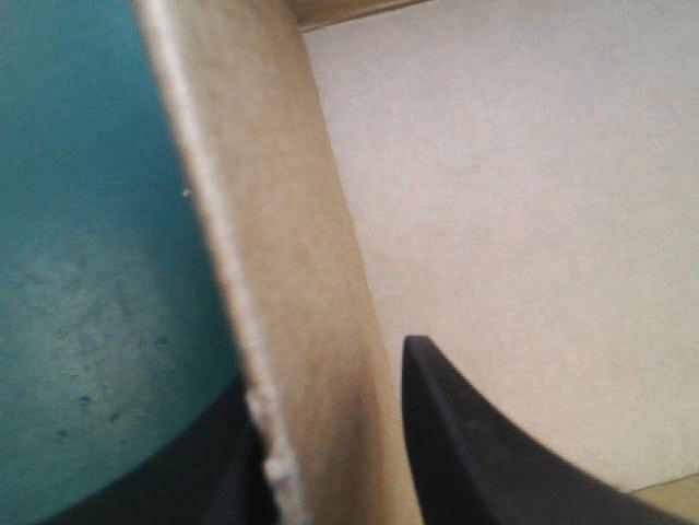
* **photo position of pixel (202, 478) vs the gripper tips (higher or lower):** lower
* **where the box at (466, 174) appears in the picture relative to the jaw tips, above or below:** above
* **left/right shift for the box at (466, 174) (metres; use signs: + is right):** +0.036
